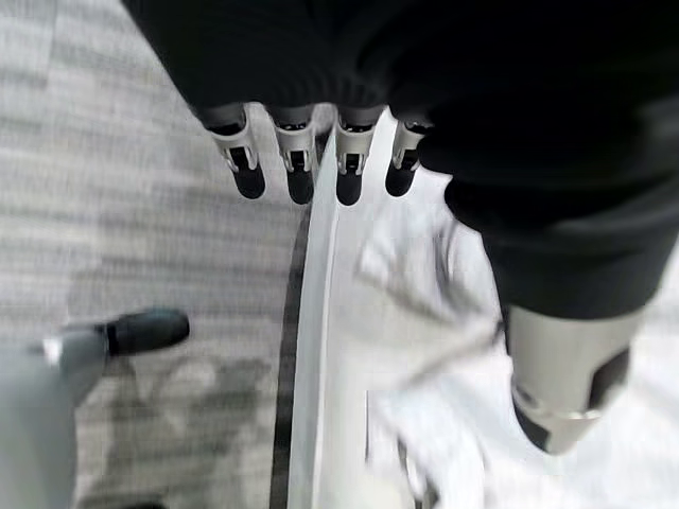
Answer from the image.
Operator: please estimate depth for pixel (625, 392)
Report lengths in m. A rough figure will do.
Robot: 0.33 m.
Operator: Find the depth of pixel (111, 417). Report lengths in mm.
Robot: 541 mm.
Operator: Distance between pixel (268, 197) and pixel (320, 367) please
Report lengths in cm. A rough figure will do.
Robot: 40 cm.
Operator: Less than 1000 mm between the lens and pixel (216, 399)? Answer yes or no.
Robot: Yes.
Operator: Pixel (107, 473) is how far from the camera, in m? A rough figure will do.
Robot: 0.54 m.
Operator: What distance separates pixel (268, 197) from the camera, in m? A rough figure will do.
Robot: 0.65 m.
